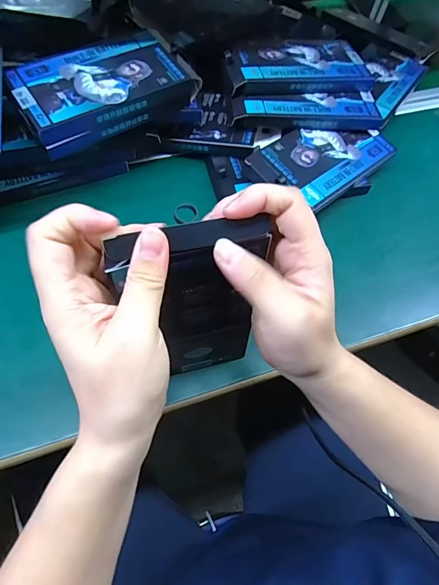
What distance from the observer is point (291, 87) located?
0.452m

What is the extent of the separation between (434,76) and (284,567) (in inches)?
33.92

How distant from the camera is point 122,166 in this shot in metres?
0.447

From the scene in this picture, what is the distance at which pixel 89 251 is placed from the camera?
0.209 metres

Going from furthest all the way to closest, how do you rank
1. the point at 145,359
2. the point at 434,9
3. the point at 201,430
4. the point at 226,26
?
the point at 434,9 > the point at 201,430 > the point at 226,26 > the point at 145,359

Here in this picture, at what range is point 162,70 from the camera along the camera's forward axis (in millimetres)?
396

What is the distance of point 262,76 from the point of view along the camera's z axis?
17.43 inches

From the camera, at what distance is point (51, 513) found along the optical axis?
0.210 m

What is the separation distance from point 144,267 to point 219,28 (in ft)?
1.388

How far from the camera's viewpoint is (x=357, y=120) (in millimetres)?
450

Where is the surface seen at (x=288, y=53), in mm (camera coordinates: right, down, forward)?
(87, -299, 474)

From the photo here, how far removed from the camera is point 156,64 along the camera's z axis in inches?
15.77

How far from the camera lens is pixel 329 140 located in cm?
45.3

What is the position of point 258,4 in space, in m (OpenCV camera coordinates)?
(0.053, -0.386, 0.509)

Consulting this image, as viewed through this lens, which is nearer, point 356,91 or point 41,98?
point 41,98

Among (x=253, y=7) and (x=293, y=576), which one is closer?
(x=293, y=576)

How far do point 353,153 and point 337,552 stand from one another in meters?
0.399

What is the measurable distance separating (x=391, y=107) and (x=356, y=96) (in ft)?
0.203

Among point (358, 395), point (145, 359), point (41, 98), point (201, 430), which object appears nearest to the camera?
point (145, 359)

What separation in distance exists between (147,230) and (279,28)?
0.481 meters

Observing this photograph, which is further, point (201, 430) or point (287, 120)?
point (201, 430)

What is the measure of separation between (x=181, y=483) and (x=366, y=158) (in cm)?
80.1

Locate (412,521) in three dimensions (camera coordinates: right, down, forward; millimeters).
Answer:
(127, 151, 250)
